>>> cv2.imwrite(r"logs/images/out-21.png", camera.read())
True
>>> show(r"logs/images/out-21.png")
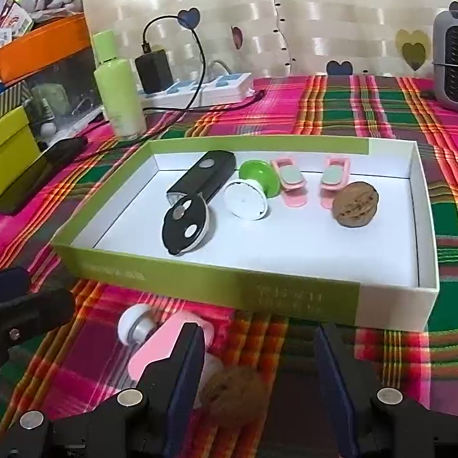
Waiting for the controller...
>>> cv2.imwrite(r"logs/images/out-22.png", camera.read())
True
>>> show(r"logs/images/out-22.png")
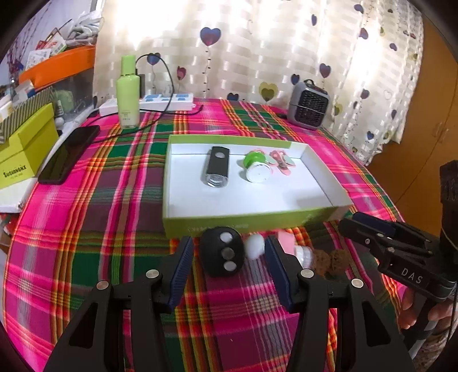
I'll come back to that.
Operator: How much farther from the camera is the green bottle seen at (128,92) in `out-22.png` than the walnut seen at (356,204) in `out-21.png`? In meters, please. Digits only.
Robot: 0.04
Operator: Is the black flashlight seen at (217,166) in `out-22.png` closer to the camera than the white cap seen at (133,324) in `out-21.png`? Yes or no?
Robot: no
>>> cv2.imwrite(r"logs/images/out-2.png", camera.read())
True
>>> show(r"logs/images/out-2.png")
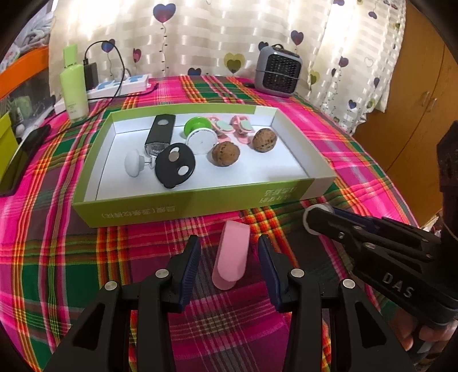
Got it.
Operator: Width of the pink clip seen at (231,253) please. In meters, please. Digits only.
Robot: 0.02
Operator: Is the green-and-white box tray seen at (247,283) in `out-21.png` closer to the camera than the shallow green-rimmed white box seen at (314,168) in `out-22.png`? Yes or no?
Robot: yes
